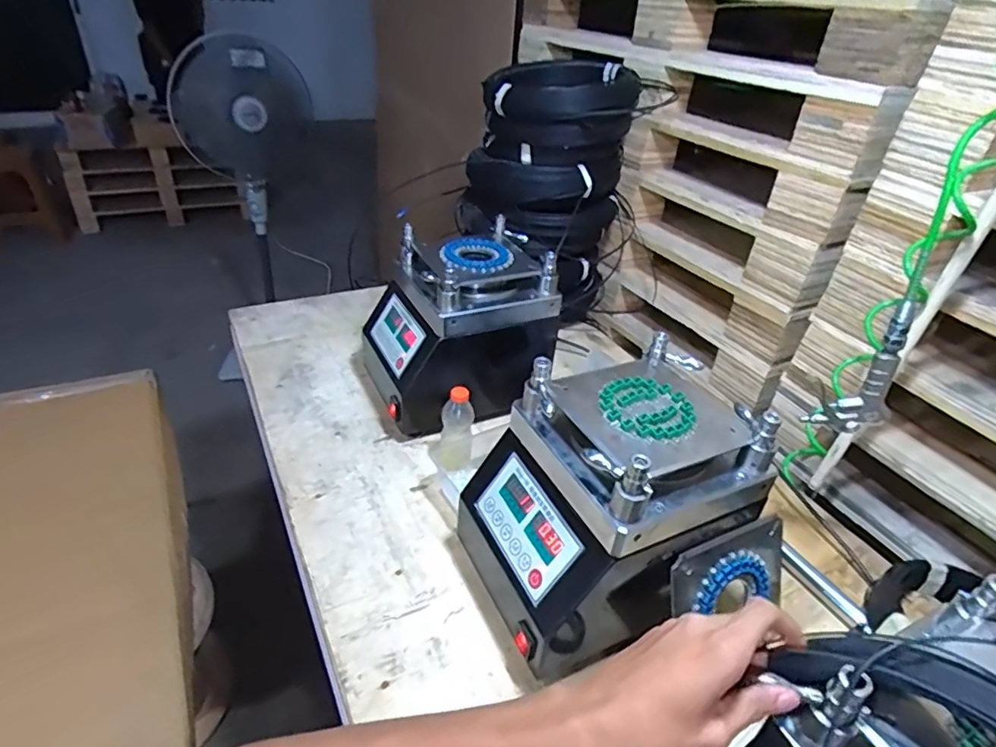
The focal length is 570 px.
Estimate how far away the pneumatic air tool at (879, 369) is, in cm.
68.3
